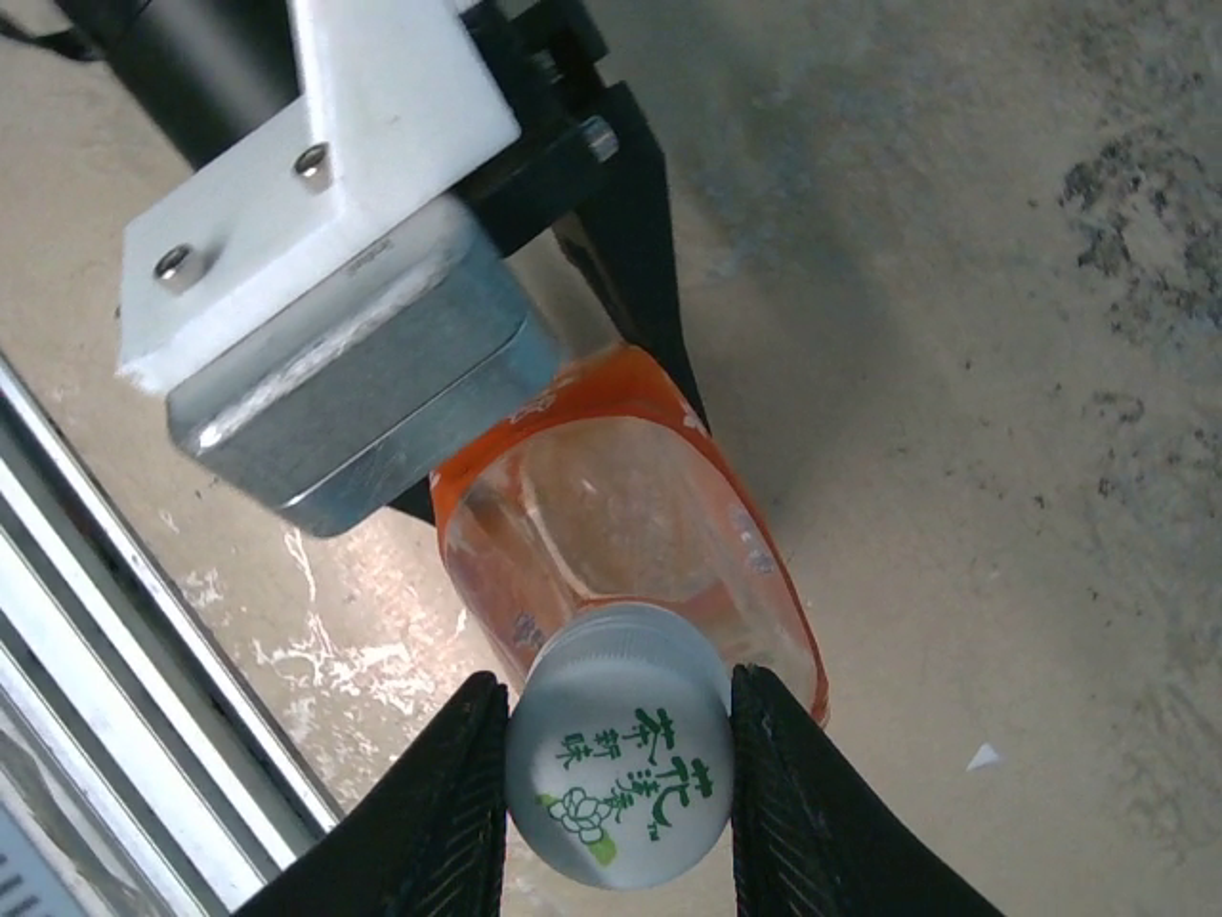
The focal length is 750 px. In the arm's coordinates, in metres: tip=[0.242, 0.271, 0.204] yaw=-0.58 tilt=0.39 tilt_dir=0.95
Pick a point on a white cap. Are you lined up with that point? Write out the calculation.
White cap: pixel (615, 761)
Going straight down, the gripper lands at: (622, 709)
Error right in the picture: about -0.001 m
Error up in the picture: about -0.006 m
Picture right, in the arm's axes = (cos(yaw), sin(yaw)) = (cos(-0.58), sin(-0.58)) = (0.836, -0.548)
Picture up, in the arm's axes = (-sin(yaw), cos(yaw)) = (0.548, 0.836)
Move = error right * picture right + error up * picture up = -0.001 * (0.836, -0.548) + (-0.006) * (0.548, 0.836) = (-0.004, -0.004) m
Target = tip + move = (0.242, 0.271) + (-0.004, -0.004) = (0.238, 0.267) m
Length of the move = sqrt((-0.004)^2 + (-0.004)^2) = 0.006 m
Lined up (within 0.02 m)? 0.006 < 0.02, so yes
